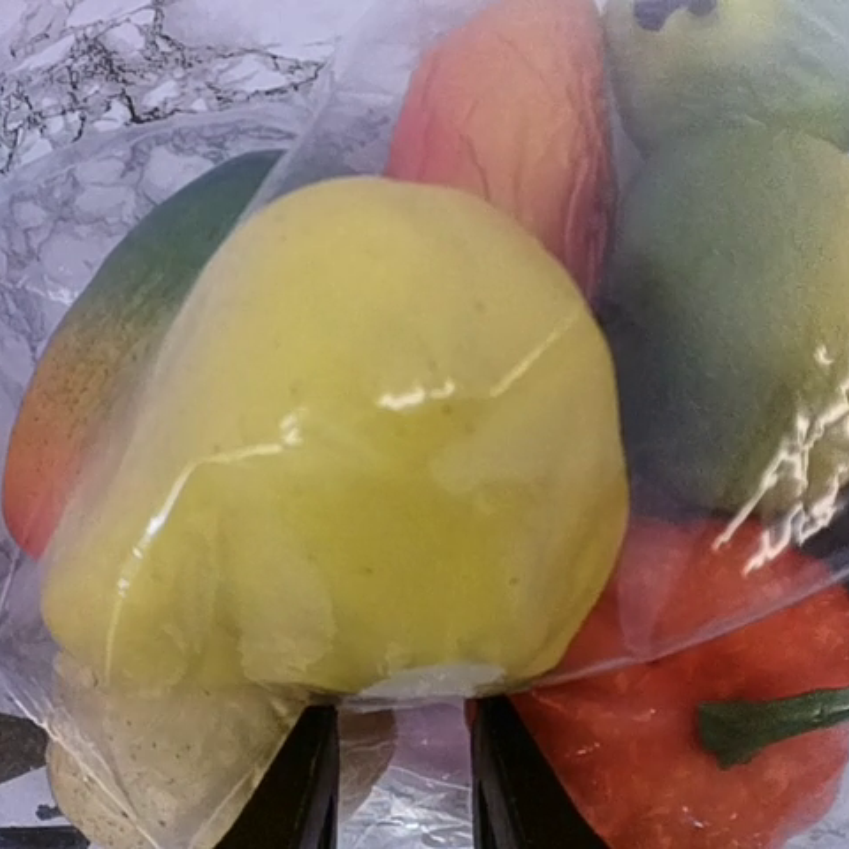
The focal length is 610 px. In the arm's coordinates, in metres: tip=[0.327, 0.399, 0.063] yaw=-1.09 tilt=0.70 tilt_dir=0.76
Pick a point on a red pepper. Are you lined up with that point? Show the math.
Red pepper: pixel (630, 759)
Spot straight below the gripper: (448, 667)
Error right in the picture ≈ 0.040 m
Error up in the picture ≈ -0.010 m
Picture right, in the arm's axes = (cos(yaw), sin(yaw)) = (cos(-1.09), sin(-1.09)) = (0.462, -0.887)
Picture up, in the arm's axes = (-sin(yaw), cos(yaw)) = (0.887, 0.462)
Move = error right · picture right + error up · picture up = 0.040 · (0.462, -0.887) + (-0.010) · (0.887, 0.462) = (0.010, -0.040) m
Target = tip + move = (0.327, 0.399) + (0.010, -0.040) = (0.337, 0.359) m
Distance to move = √(0.010² + (-0.040)²) = 0.041 m
Lined up (within 0.02 m)? 0.041 ≥ 0.02, so no
